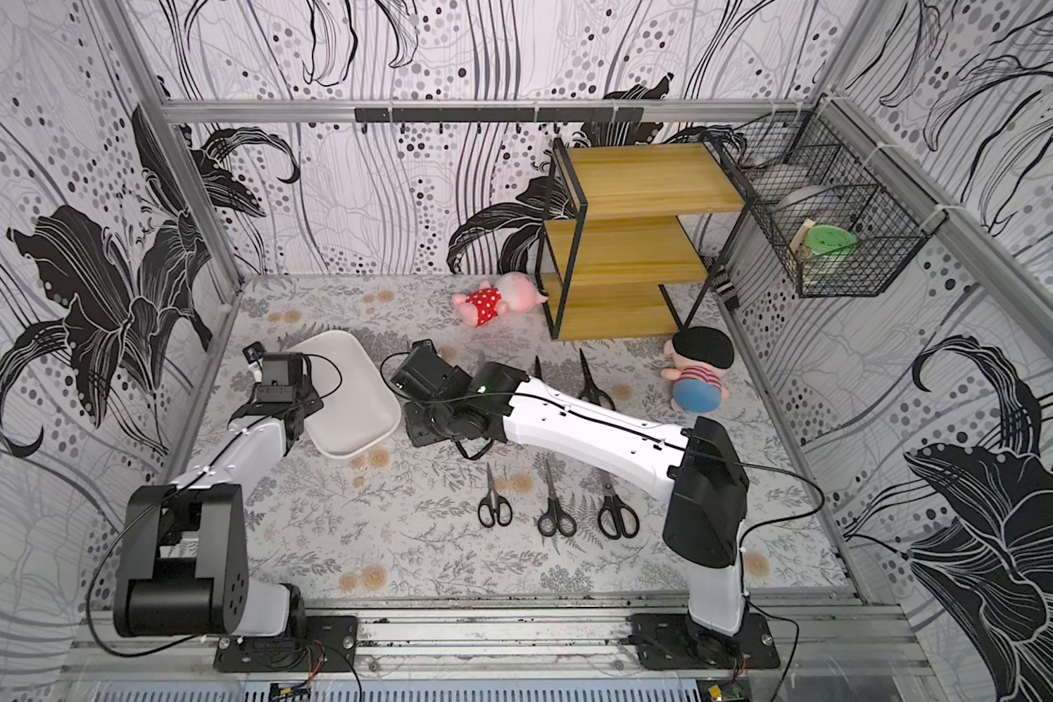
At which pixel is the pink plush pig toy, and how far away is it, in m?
(515, 291), 1.118 m
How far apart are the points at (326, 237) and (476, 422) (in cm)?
76.7
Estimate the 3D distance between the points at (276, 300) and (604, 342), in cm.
75.5
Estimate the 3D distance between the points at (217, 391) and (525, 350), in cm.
64.0
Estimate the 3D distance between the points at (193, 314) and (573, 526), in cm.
87.3
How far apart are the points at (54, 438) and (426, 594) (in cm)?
58.9
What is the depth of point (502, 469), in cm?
93.1
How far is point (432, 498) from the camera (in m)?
0.897
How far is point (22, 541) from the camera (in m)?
0.684
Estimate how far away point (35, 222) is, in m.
0.680
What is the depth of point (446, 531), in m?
0.863
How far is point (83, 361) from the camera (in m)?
0.779
